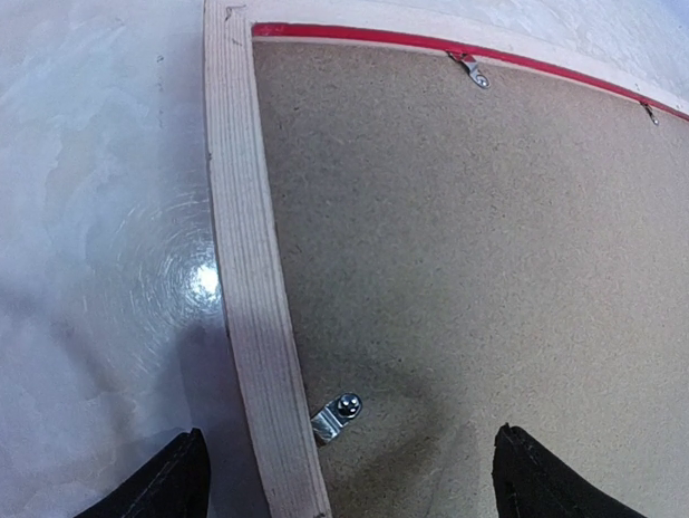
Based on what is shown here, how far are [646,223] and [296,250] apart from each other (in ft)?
0.605

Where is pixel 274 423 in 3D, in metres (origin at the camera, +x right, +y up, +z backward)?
(-0.016, -0.038, -0.086)

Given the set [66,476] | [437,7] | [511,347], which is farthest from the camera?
[437,7]

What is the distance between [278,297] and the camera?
0.093 m

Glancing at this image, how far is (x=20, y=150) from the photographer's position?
0.306 feet

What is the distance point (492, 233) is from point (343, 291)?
58 millimetres

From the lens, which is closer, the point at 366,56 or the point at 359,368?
the point at 359,368

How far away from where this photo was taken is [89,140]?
0.334 feet

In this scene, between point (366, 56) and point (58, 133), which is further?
point (366, 56)

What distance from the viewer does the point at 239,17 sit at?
106 millimetres

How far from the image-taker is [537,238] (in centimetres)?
13.6

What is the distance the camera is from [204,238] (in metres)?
0.109

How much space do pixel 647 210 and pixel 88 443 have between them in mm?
263

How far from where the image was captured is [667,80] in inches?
10.24

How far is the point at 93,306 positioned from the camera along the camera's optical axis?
3.72 inches

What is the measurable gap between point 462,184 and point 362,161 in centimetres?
3.6

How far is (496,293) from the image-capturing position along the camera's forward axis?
0.125 metres

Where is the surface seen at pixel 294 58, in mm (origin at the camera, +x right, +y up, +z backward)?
(-17, 67, -120)

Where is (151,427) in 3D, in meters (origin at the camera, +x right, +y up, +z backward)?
(-0.053, -0.046, -0.093)

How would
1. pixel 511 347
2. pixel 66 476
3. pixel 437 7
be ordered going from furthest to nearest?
1. pixel 437 7
2. pixel 511 347
3. pixel 66 476

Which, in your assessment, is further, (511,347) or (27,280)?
(511,347)

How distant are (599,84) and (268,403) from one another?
223mm

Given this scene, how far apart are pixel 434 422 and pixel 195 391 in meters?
0.070
